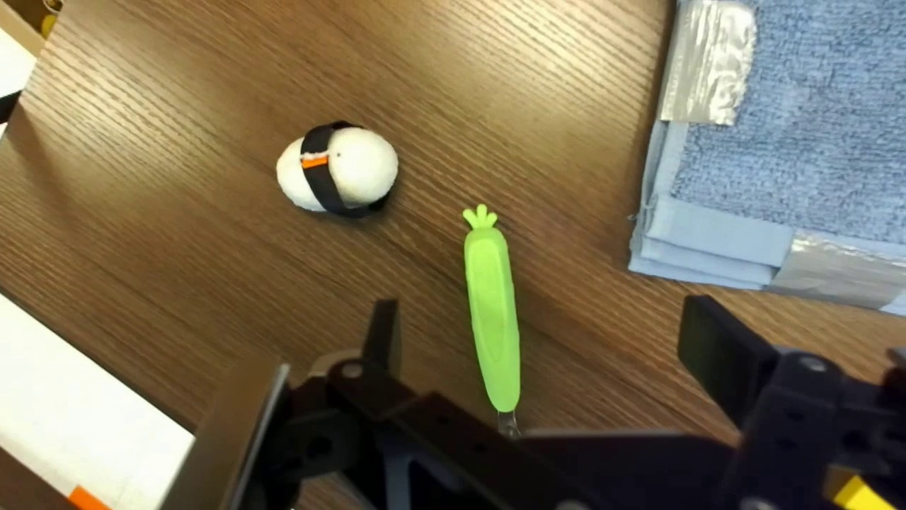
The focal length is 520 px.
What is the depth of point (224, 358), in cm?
28.7
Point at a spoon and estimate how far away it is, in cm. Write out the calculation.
Location: (494, 307)
Edges: (471, 323), (517, 318)
Size in the image = √((517 − 471)² + (323 − 318)²) = 46 px
Physical size ≈ 2.2 cm
Distance = focal length × physical size / size in the image = 520 × 2.2 / 46 = 24.9 cm
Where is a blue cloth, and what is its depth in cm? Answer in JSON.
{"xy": [793, 142], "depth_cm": 20.7}
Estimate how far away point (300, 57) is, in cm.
26.1
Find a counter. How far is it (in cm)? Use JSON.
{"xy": [171, 285], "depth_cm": 28.6}
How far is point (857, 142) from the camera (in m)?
0.203
